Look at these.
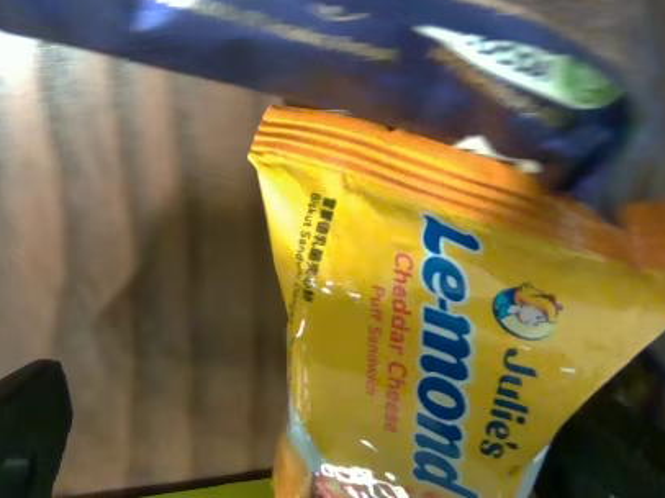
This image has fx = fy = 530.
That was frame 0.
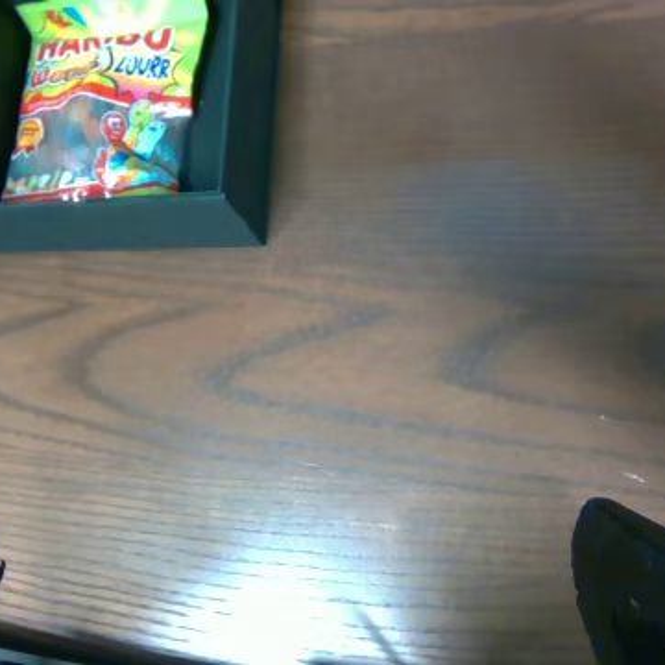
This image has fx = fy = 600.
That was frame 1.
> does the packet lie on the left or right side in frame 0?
right
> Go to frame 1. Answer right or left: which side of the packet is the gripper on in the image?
right
